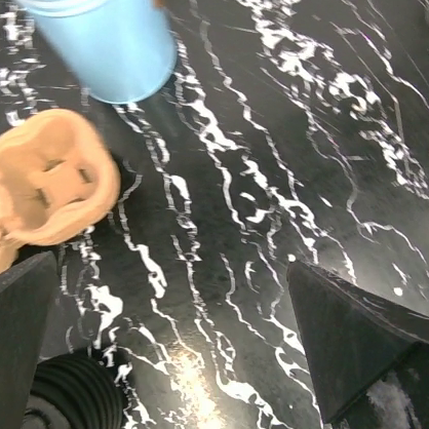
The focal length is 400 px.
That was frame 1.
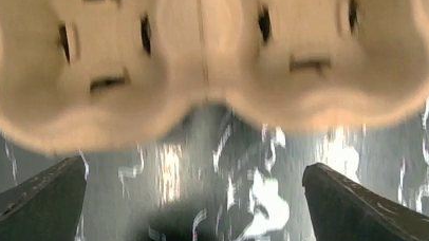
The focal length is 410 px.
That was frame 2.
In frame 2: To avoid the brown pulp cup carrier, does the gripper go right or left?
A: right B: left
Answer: B
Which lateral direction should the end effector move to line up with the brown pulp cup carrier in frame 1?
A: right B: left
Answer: B
